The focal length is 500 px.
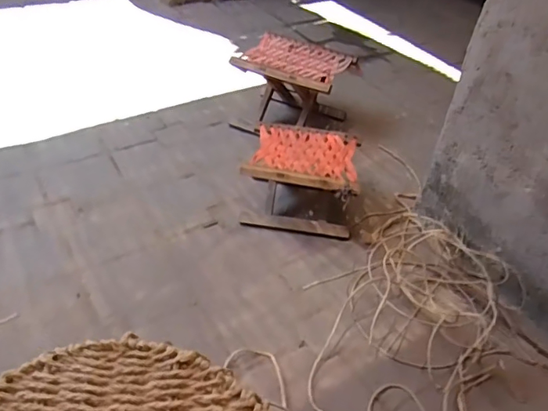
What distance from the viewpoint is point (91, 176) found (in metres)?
1.39

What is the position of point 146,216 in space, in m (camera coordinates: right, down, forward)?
(-0.333, 0.030, 1.306)

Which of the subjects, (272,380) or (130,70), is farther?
(130,70)

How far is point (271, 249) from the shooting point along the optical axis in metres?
1.26

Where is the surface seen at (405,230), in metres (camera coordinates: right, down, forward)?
(0.350, 0.065, 1.331)

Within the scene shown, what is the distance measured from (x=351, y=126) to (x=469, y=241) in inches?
25.74

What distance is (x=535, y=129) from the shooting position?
100.3cm

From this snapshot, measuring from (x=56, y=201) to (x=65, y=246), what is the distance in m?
0.17

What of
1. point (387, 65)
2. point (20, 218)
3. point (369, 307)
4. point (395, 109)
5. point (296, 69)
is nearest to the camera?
point (369, 307)

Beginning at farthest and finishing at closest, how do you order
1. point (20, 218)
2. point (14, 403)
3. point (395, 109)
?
point (395, 109) → point (20, 218) → point (14, 403)

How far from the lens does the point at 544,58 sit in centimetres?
92.7

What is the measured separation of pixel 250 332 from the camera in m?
1.06

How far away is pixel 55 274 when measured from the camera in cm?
114.8

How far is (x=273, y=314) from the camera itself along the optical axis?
111.4 cm

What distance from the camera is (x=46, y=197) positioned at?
4.374 ft

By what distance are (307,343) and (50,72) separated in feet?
5.74

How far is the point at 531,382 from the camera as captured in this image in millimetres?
1025

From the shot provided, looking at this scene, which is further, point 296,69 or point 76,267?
point 296,69

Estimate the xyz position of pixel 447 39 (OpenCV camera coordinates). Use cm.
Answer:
(84.7, -80.9, 245.0)

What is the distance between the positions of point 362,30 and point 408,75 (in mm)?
586

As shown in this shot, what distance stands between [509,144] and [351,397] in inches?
24.34

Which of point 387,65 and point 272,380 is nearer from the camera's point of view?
point 272,380

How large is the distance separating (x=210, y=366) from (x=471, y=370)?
81.0cm
